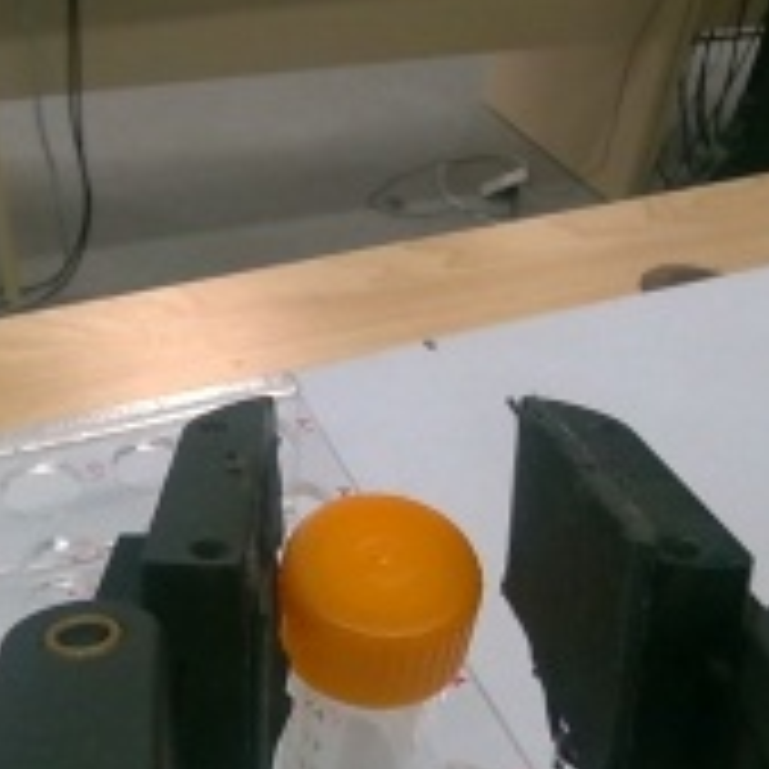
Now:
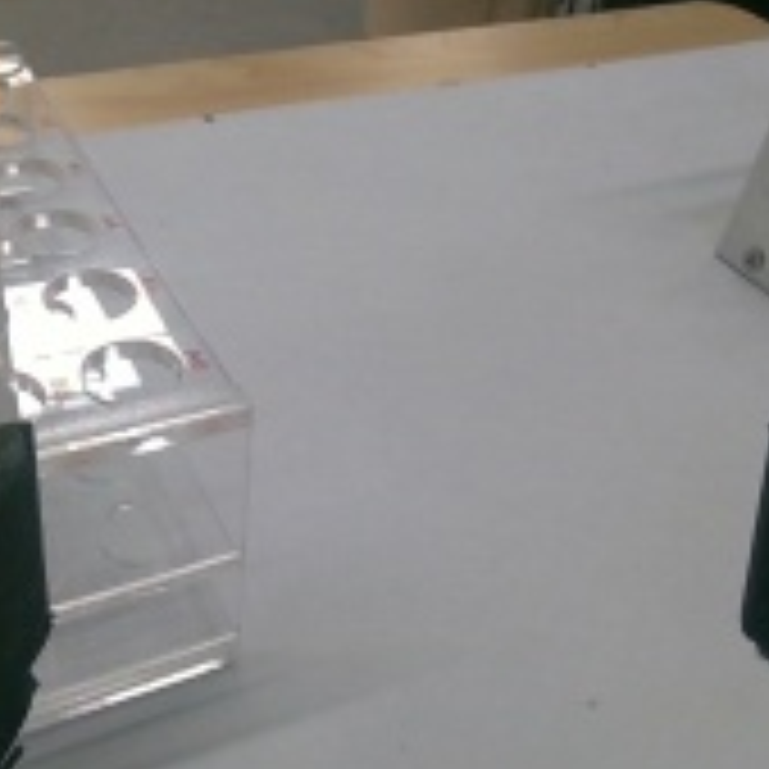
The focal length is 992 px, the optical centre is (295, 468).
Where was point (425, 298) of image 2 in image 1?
hidden
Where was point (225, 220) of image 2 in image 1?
[469, 488]
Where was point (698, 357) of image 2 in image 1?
out of view
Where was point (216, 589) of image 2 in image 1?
out of view
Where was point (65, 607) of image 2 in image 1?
out of view
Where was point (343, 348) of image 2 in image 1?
hidden
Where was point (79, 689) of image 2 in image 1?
out of view
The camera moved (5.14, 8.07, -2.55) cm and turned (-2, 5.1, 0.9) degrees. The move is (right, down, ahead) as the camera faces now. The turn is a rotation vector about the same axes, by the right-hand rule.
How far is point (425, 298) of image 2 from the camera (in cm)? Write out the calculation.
Same point in image 1: hidden, so can't triangulate
Estimated depth ~ 32.0 cm
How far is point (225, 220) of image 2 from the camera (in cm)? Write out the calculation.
Same point in image 1: (469, 488)
Lens distortion: small
Without the rotation = (469, 488) rotated by (2, -5.1, -0.9) degrees = (379, 451)
Shift in y = 451 - 220 = 231 px
Pixels from centre = 451 - 468 = -17 px
Depth = (focal length * move down - pixels from centre * move ahead) / shift = (992 * 8.07 - (-17) * (-2.55)) / 231 = (8005.44 - 43.35) / 231 = 7962.09 / 231 = 34.5 cm
